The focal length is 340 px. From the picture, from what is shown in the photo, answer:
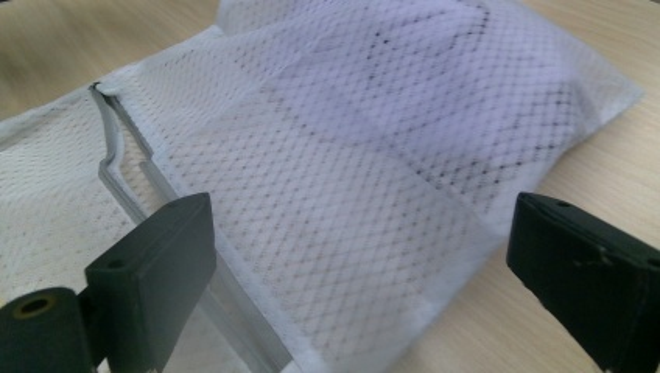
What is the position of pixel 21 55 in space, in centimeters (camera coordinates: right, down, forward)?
(-25.9, -11.2, 28.4)

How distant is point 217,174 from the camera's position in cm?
18.2

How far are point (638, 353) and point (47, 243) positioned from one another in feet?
0.759

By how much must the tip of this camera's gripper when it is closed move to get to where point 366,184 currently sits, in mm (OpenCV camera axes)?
(11, -10, 66)

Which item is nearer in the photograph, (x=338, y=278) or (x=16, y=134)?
(x=338, y=278)

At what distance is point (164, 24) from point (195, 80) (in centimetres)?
10.3

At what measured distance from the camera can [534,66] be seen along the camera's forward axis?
18.1 centimetres

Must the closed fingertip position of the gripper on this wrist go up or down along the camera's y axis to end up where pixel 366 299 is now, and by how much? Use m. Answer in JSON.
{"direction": "down", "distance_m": 0.042}

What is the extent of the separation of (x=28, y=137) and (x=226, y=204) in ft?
0.533

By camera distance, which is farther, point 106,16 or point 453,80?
point 106,16

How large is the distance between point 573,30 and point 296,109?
10.19 inches

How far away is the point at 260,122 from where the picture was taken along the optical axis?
8.16 inches

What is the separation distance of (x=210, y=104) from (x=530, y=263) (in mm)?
208

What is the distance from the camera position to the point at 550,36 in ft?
0.635

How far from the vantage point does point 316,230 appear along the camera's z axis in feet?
0.548

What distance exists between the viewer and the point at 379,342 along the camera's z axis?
144 mm

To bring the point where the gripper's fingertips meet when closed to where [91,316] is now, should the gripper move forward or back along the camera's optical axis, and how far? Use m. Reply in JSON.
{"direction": "back", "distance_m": 0.054}

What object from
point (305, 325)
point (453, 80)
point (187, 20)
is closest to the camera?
point (305, 325)

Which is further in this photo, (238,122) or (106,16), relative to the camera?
(106,16)

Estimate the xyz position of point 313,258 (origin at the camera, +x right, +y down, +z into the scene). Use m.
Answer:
(-0.007, 0.034, 0.160)

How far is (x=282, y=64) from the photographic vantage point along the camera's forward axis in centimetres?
23.3

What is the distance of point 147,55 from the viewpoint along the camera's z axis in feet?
0.918

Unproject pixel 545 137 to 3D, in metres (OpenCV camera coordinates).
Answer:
(0.109, -0.025, 0.168)

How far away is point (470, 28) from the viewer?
0.189 m

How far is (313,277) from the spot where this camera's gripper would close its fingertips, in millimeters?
57

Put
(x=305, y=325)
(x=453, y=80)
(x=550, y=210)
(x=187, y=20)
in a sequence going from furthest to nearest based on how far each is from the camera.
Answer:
(x=187, y=20) > (x=453, y=80) > (x=305, y=325) > (x=550, y=210)

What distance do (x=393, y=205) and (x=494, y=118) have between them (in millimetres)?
69
